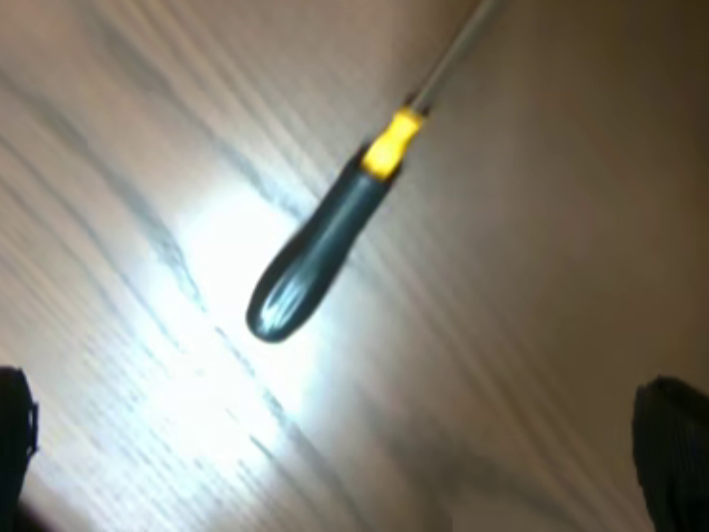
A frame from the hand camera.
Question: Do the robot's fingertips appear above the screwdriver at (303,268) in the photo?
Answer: no

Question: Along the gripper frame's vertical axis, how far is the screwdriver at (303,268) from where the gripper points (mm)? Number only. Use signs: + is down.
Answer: 51

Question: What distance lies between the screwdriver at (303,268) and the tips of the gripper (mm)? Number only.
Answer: 128

